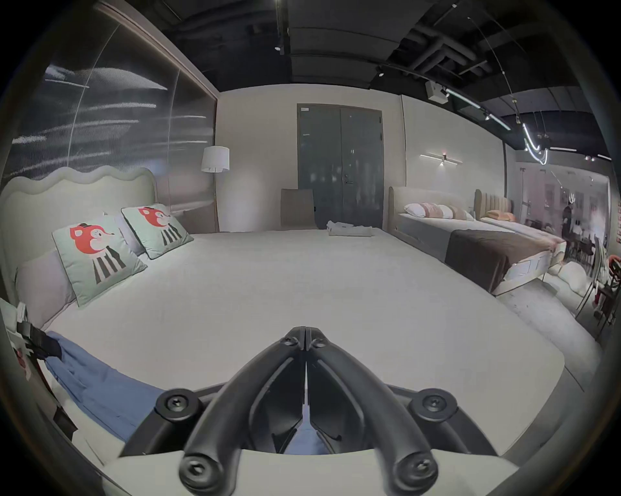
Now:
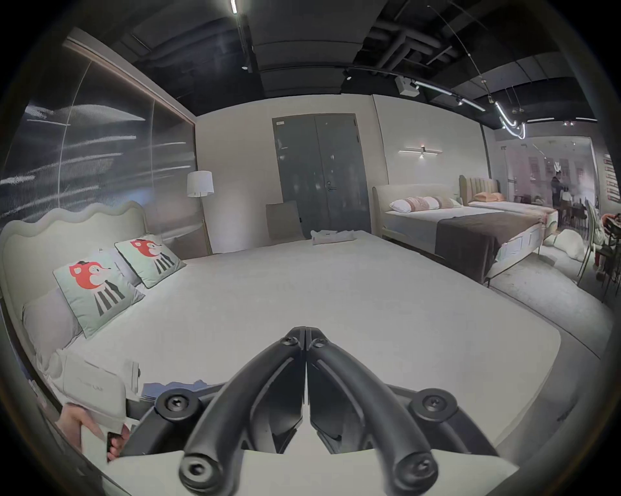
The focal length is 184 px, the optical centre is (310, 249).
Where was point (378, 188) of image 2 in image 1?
[395, 189]
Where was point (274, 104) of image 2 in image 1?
[300, 90]
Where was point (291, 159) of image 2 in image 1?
[311, 147]
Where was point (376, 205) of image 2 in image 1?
[391, 206]
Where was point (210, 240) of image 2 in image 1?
[219, 217]
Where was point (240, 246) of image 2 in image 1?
[250, 228]
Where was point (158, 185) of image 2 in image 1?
[173, 156]
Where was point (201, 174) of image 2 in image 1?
[219, 150]
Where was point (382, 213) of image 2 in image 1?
[396, 214]
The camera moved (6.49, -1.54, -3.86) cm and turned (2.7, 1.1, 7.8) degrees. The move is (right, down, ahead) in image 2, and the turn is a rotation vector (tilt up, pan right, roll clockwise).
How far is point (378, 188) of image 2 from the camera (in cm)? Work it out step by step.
Match in image 1: (395, 189)
Lens distortion: too large to triangulate
Depth ~ 286.0 cm
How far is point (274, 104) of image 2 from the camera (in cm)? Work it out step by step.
Match in image 1: (300, 90)
Lens distortion: too large to triangulate
Depth ~ 246.1 cm
